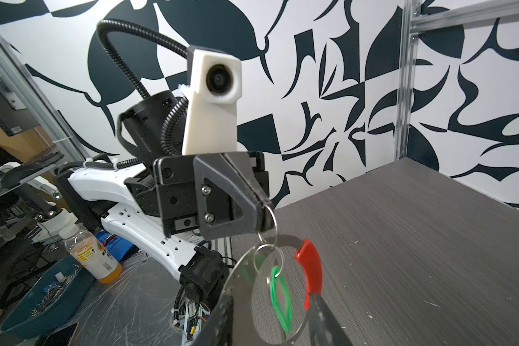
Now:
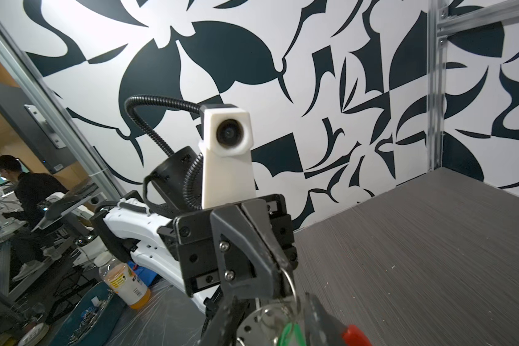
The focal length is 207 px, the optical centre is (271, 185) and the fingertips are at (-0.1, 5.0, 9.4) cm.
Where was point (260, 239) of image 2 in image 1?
[244, 182]
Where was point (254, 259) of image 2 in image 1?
[239, 198]
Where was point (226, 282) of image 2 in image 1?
[205, 224]
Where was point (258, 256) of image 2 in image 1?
[243, 195]
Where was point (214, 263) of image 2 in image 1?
[194, 207]
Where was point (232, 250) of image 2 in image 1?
[214, 195]
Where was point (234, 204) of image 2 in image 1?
[218, 153]
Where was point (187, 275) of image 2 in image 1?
[165, 216]
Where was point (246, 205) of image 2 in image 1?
[229, 155]
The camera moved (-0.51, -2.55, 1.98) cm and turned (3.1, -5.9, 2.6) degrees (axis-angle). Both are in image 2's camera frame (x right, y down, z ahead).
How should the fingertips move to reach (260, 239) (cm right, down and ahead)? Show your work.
Match in image 1: (244, 182)
Lens distortion: small, but non-square pixels can throw off triangulation
Depth by eye ≈ 13.4 cm
Right of the camera ≈ -0.8 cm
Down from the camera ≈ 3.2 cm
Offset = (right, down, depth) - fingertips = (-0.8, 3.2, 13.4) - (-0.1, 5.0, 9.4) = (-0.7, -1.8, 4.0) cm
Would the fingertips close on that exact spot? no
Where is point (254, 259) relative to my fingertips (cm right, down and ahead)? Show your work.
Match in image 1: (239, 198)
Lens distortion: small, but non-square pixels can throw off triangulation
Depth by eye ≈ 12.5 cm
Right of the camera ≈ -1.0 cm
Down from the camera ≈ 4.2 cm
Offset = (right, down, depth) - fingertips = (-1.0, 4.2, 12.5) - (-0.1, 5.0, 9.4) = (-0.9, -0.8, 3.1) cm
Would the fingertips close on that exact spot? no
